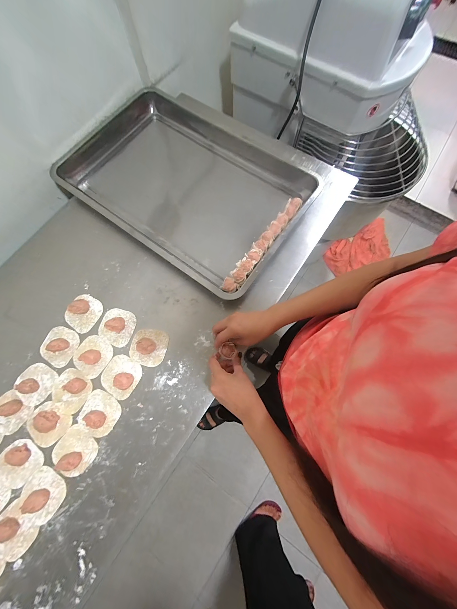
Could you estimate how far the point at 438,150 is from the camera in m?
1.463

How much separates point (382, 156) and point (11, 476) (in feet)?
4.052

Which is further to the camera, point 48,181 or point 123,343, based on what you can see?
point 48,181

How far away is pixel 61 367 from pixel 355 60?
1.132 meters

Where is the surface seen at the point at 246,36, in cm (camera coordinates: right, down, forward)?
(5.2, -77.0, 62.0)

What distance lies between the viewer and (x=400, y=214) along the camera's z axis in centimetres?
137.3

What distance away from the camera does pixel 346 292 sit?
349 mm

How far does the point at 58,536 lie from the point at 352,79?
3.914 ft

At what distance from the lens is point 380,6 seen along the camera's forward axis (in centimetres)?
48.5

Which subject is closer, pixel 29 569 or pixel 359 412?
pixel 359 412

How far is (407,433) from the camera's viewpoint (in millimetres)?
132

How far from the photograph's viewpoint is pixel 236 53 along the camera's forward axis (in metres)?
0.664

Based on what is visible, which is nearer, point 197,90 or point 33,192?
point 33,192

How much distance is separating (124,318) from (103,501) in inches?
13.55

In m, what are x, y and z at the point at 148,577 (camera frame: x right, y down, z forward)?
(-0.356, 1.213, 0.958)

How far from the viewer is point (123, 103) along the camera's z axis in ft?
1.942

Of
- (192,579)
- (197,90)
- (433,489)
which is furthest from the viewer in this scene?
(192,579)

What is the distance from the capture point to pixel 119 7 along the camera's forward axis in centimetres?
49.1

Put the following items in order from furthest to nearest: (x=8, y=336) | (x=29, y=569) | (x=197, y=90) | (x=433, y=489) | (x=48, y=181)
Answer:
(x=197, y=90) > (x=48, y=181) > (x=8, y=336) > (x=29, y=569) > (x=433, y=489)

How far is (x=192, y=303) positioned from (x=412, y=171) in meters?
0.873

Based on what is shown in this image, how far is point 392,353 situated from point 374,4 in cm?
81.0

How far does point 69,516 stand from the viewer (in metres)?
0.391

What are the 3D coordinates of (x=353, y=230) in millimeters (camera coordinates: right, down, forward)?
(569, -340, 983)
